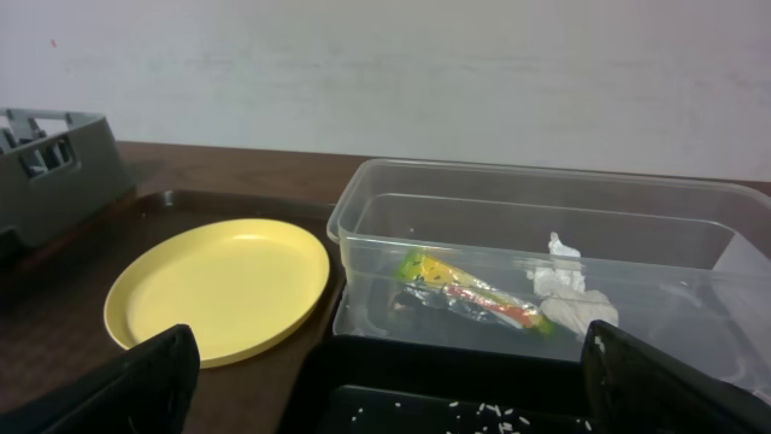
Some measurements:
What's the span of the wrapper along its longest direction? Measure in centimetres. 10.8 cm.
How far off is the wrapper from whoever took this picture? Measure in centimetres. 27.7 cm.
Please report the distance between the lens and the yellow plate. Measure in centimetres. 36.5 cm.
